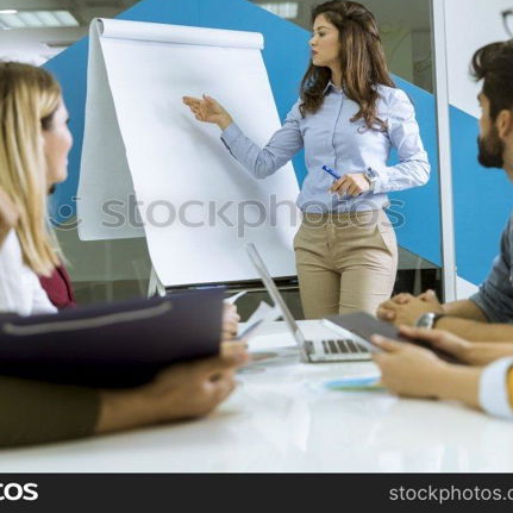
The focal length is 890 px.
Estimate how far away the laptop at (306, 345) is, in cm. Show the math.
Edge pixels: (247, 248), (369, 359)
True size ≈ 33.2 cm
Apparent size = √((369 − 247)² + (359 − 248)²) = 165 px
Depth = focal length × true size ÷ apparent size = 890 × 33.2 ÷ 165 = 179.1 cm
